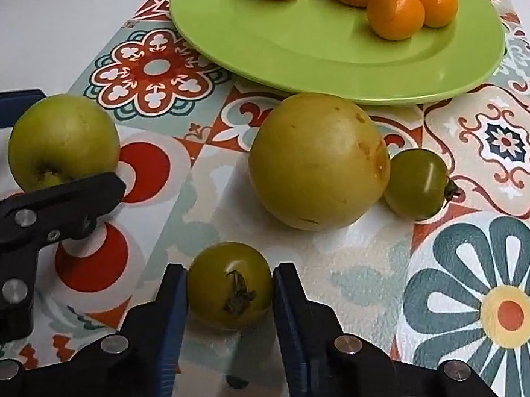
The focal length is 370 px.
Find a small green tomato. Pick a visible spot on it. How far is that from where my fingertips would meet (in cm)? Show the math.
Where the fingertips would meet: pixel (232, 276), depth ≈ 12.9 cm
Small green tomato: pixel (229, 284), depth ≈ 11.2 cm
Forward = object depth - fingertip depth = 11.2 - 12.9 = -1.7 cm
Right of the fingertips ≈ -0.1 cm
Down from the fingertips ≈ -0.2 cm
Distance = √(forward² + right² + down²) = √((-1.7)² + (-0.1)² + (-0.2)²) = 1.7 cm
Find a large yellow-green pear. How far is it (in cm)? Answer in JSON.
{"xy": [318, 161], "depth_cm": 11.0}
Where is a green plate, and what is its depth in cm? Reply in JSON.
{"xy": [315, 55], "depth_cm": 19.0}
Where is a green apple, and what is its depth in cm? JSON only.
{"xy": [65, 143], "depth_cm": 12.9}
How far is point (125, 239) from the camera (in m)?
0.15
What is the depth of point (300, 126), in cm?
11.4
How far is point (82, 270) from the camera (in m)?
0.14
